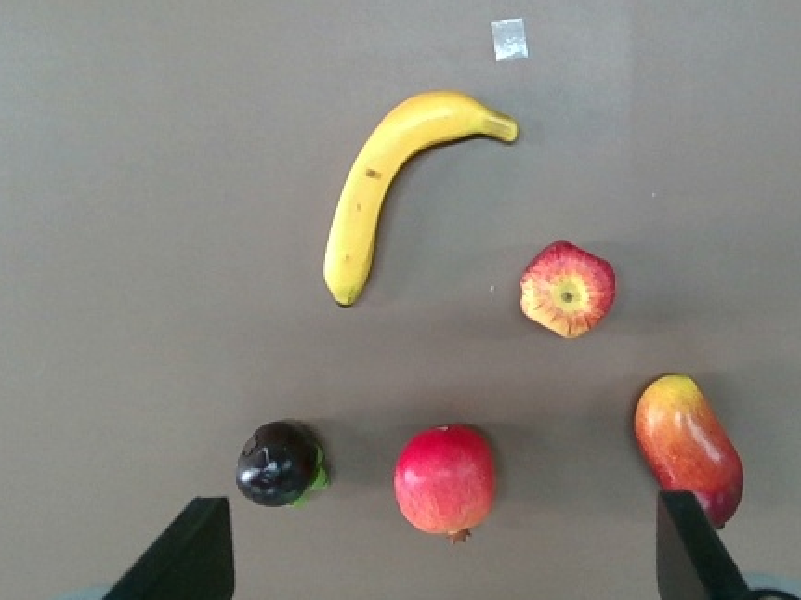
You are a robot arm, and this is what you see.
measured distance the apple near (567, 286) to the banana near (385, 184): 152 mm
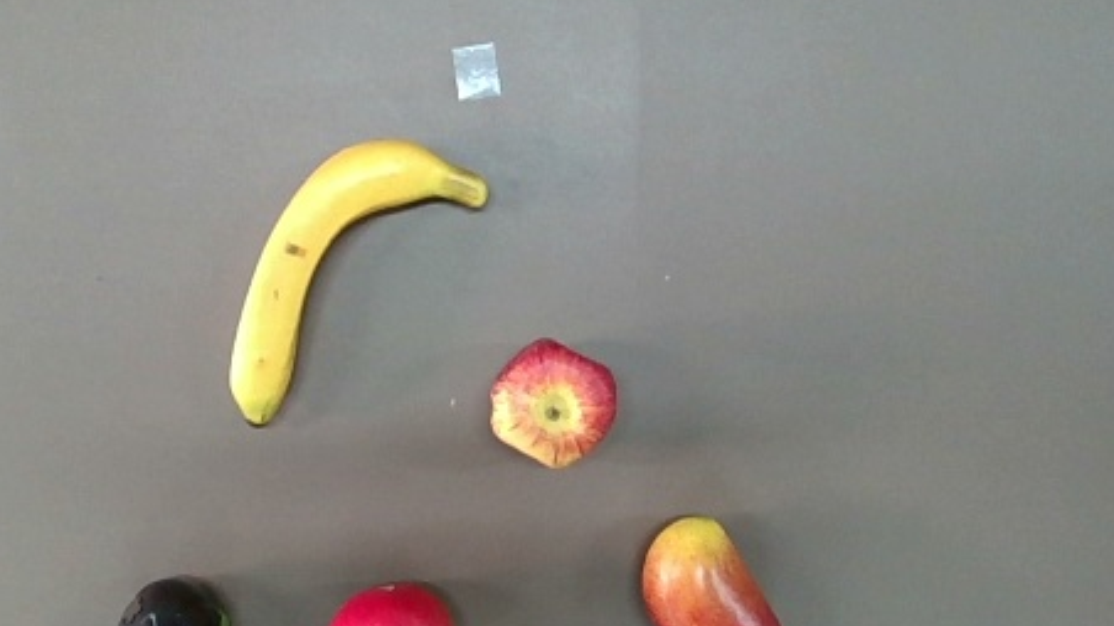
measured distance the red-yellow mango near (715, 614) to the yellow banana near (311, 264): 292 mm
